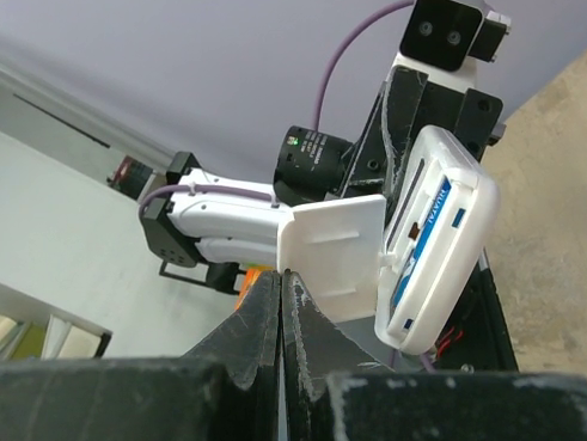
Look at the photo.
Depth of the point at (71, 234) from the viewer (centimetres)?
256 cm.
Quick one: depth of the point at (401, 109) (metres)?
0.26 m.
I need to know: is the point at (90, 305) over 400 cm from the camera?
No.
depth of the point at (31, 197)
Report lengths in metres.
2.56 m.
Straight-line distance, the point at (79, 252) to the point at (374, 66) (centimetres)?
229 cm.
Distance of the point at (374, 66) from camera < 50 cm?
No.
